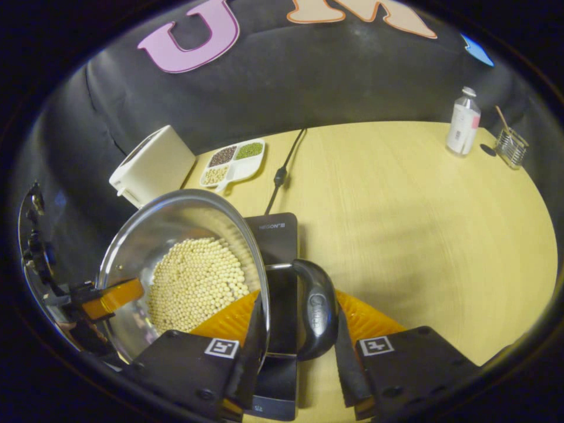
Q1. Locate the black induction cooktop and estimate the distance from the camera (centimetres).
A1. (277, 235), 22.6 centimetres

